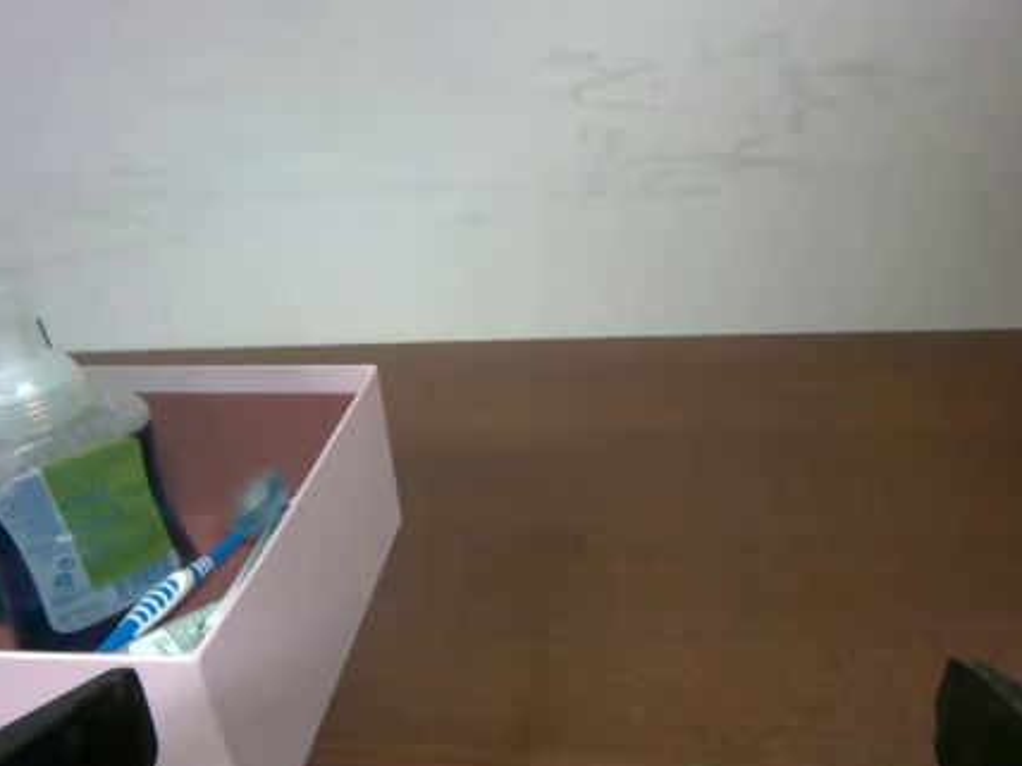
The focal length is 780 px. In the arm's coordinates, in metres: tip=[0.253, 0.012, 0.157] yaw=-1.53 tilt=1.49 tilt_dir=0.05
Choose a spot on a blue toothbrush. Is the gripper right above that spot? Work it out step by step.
Blue toothbrush: at (196, 578)
Where the gripper would land: below the picture
Offset right in the picture ≈ -0.163 m
Offset up in the picture ≈ 0.215 m
Picture right, in the arm's axes = (cos(yaw), sin(yaw)) = (cos(-1.53), sin(-1.53)) = (0.041, -0.999)
Picture up, in the arm's axes = (-sin(yaw), cos(yaw)) = (0.999, 0.041)
Move = offset right × picture right + offset up × picture up = -0.163 × (0.041, -0.999) + 0.215 × (0.999, 0.041) = (0.208, 0.172) m
Target = tip + move = (0.253, 0.012) + (0.208, 0.172) = (0.461, 0.184) m
Distance to move = √(0.208² + 0.172²) = 0.270 m
Lined up (within 0.02 m)? 0.270 ≥ 0.02, so no
